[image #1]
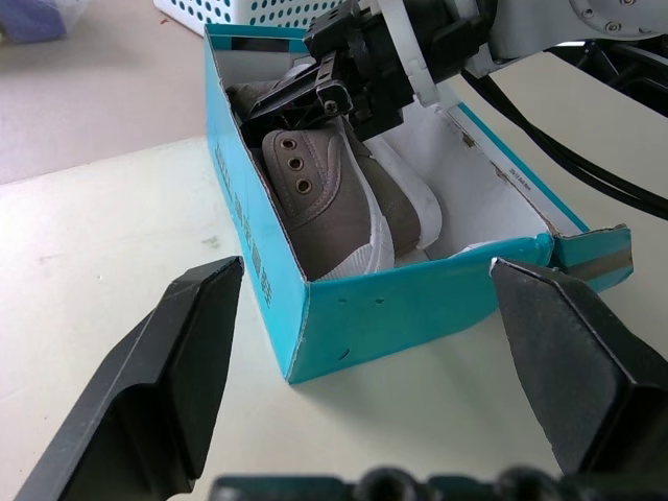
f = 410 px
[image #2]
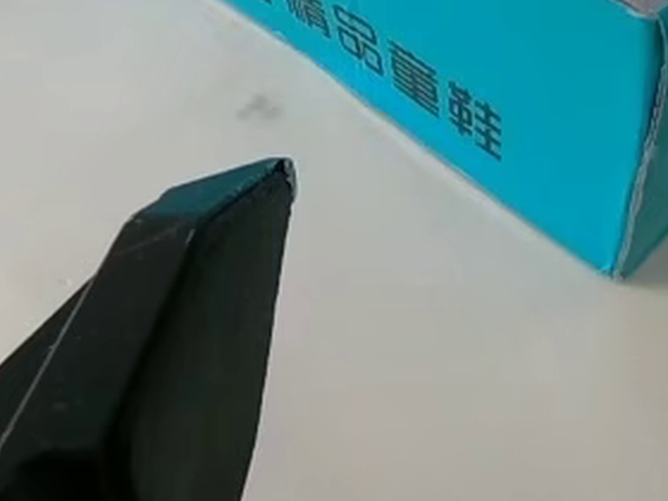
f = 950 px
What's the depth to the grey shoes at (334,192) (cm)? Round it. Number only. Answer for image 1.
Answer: 21
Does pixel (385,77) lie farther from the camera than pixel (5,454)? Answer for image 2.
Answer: yes
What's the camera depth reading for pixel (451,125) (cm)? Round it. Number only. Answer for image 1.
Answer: 23
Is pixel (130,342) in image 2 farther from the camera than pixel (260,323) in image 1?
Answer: no
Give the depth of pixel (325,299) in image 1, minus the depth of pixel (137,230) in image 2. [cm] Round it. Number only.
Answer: 6
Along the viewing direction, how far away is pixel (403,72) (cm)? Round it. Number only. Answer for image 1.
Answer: 18
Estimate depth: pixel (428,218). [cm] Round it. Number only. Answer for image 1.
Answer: 22
